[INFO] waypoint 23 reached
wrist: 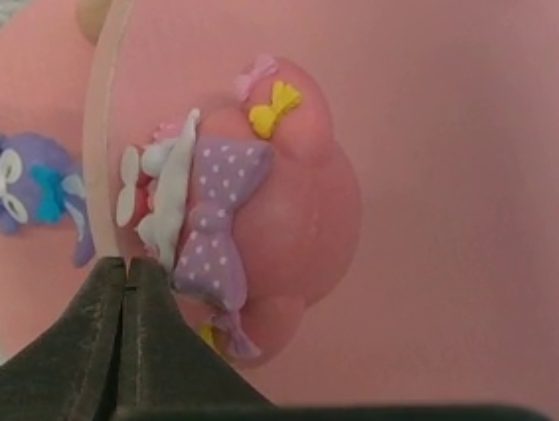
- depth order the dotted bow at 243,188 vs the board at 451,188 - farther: board
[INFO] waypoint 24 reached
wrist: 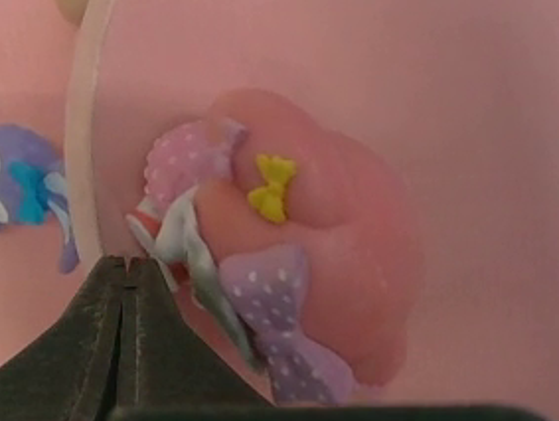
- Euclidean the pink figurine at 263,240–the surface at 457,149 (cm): 9
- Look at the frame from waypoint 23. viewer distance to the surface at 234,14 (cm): 19
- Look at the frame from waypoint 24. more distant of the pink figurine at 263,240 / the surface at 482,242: surface at 482,242
